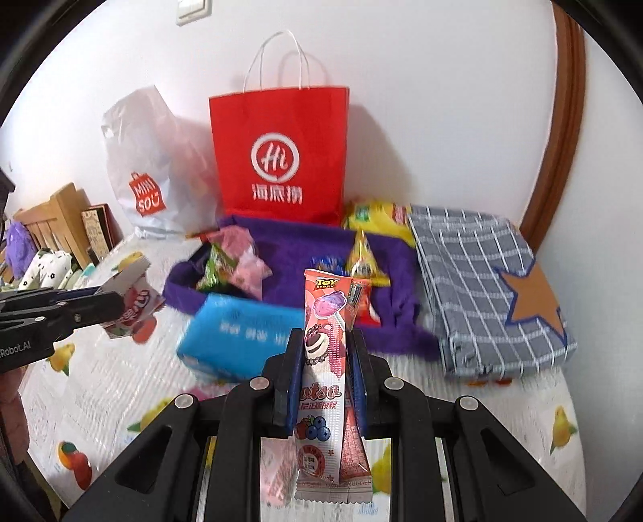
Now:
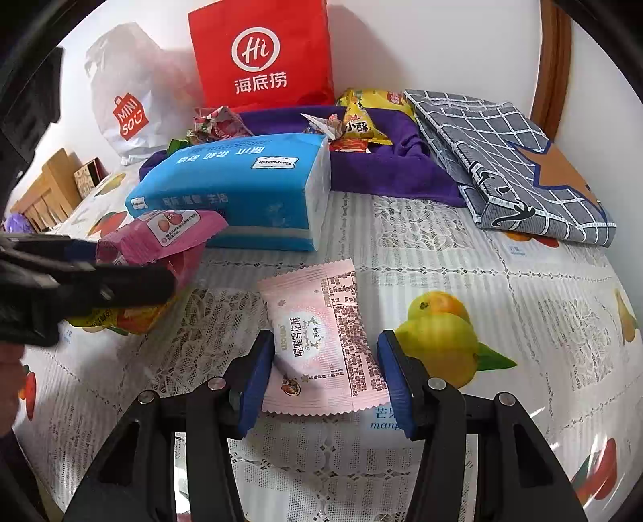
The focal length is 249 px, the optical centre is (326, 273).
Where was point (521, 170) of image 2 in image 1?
[498, 307]
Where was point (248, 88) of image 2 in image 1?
[265, 196]
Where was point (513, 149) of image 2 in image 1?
[498, 276]
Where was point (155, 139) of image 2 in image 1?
[171, 224]
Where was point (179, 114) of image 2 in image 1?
[195, 206]
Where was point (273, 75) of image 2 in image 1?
[290, 188]
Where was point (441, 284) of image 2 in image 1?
hidden
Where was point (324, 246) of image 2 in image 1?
hidden
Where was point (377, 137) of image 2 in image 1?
[379, 278]
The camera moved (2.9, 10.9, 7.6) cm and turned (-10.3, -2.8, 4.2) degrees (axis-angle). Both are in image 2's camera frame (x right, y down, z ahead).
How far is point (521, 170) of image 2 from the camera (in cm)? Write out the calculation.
Same point in image 1: (498, 307)
Lens distortion: too large to triangulate
Depth by eye ~ 22.3 cm
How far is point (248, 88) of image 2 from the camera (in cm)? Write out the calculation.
Same point in image 1: (265, 196)
Lens distortion: too large to triangulate
Depth by eye ~ 31.7 cm
